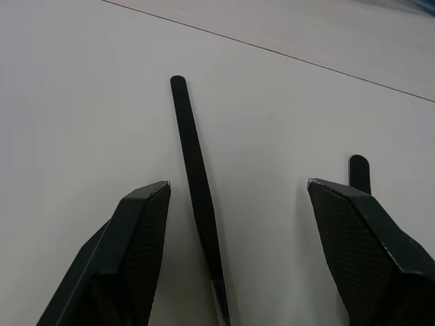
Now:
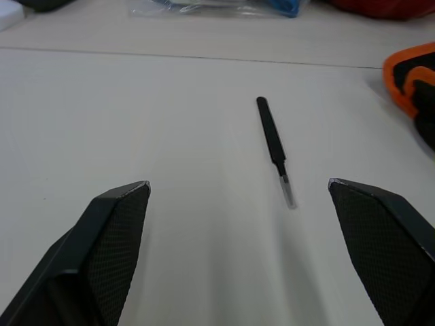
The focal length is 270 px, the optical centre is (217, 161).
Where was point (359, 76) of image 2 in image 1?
out of view
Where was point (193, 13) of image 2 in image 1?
out of view
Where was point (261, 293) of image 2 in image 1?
out of view
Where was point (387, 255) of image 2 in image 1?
on the gripper
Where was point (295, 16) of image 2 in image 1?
out of view
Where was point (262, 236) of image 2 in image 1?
out of view
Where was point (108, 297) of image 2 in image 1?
on the gripper
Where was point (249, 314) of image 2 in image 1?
out of view
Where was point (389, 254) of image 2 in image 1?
on the gripper
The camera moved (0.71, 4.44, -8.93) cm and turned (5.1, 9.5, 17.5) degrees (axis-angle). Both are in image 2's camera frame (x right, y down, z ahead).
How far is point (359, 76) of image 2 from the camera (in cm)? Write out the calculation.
Same point in image 1: out of view, so can't triangulate
Depth by eye ≈ 23.6 cm
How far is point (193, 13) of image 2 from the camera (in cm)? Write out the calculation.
Same point in image 1: out of view, so can't triangulate
Depth by eye ≈ 31.6 cm
